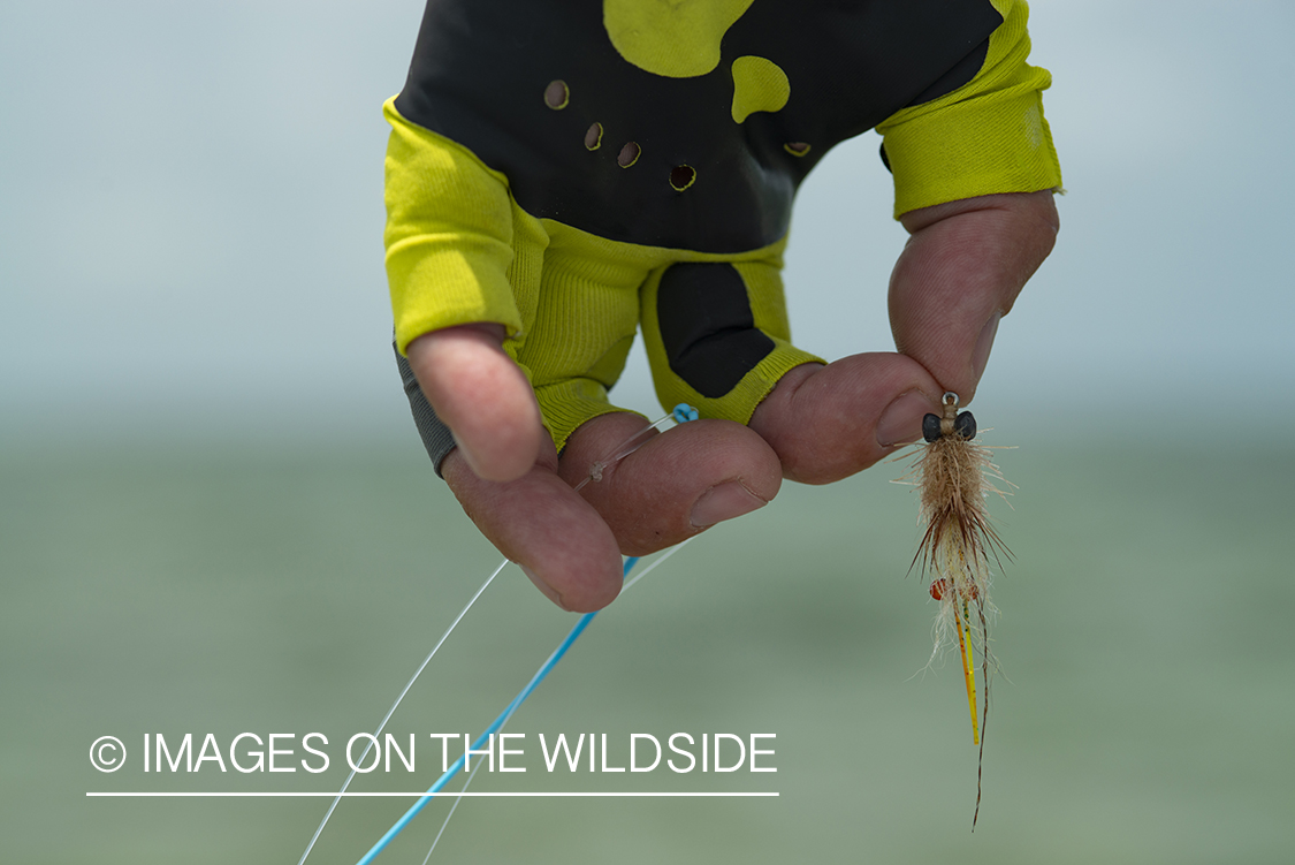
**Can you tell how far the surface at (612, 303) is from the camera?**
24.2 cm.

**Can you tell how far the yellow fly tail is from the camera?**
23.3 cm.

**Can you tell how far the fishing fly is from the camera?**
23.2 cm.

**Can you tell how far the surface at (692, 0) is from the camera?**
21.4 cm.

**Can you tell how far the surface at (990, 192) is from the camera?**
22.8 cm.

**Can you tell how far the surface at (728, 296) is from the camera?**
24.3 cm.

